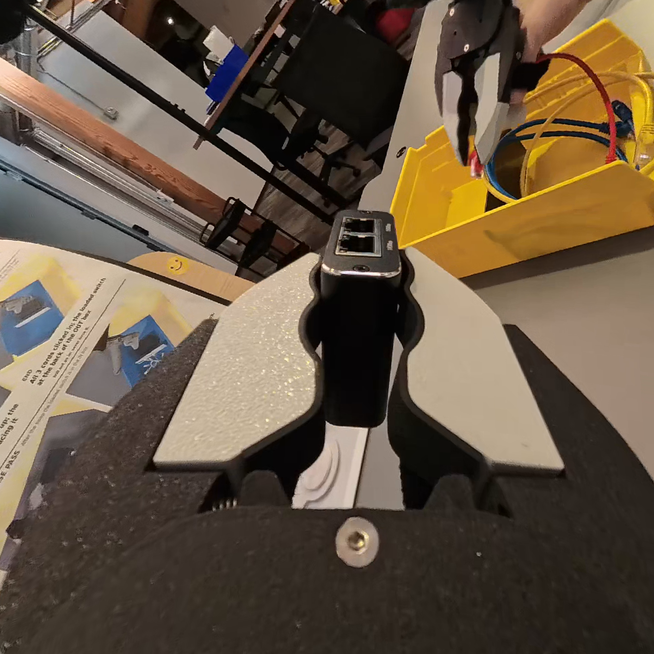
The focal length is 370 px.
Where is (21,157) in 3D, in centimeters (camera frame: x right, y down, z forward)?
(-273.6, -157.4, 350.9)

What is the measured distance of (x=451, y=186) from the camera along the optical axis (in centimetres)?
56.7

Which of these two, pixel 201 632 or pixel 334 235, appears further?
pixel 334 235

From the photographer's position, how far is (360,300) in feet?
0.330

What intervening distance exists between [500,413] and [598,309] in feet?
1.099

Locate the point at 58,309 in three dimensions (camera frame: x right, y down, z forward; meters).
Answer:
(-0.275, -0.024, 0.420)

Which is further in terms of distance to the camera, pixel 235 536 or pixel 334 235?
pixel 334 235

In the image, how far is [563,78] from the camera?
14.71 inches

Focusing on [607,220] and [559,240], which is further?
[559,240]

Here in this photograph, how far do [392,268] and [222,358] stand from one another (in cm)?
4.8

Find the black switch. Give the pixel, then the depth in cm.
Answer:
[360,317], 10.4 cm

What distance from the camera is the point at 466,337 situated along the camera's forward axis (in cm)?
8.7

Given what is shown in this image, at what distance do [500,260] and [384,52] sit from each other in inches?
55.05

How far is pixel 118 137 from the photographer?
2.676 metres

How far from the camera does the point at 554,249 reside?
372 millimetres

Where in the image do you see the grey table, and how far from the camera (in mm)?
[639, 365], 280 mm

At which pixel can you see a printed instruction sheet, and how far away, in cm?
(15, 365), 39.7 cm

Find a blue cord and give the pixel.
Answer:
[564,121]

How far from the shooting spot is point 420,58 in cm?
106.2

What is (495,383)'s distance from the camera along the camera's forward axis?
7.7cm

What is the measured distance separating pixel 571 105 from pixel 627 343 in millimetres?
304
